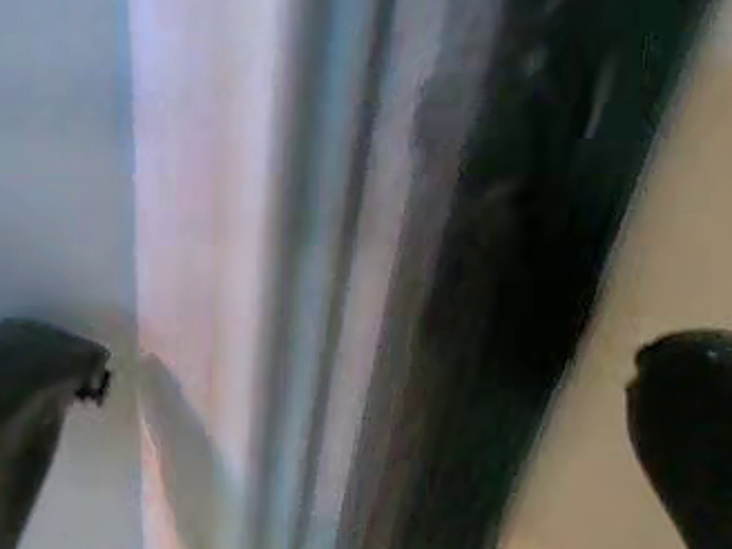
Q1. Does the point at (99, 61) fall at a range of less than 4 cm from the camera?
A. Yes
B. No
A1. B

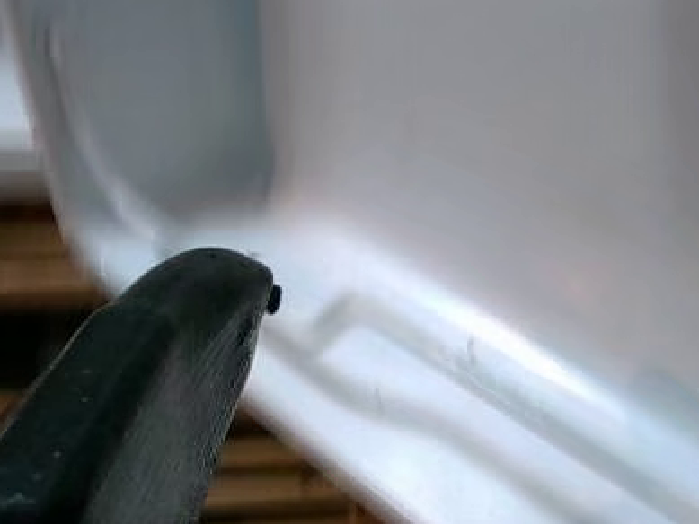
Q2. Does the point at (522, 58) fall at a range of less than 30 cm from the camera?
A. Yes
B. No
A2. A

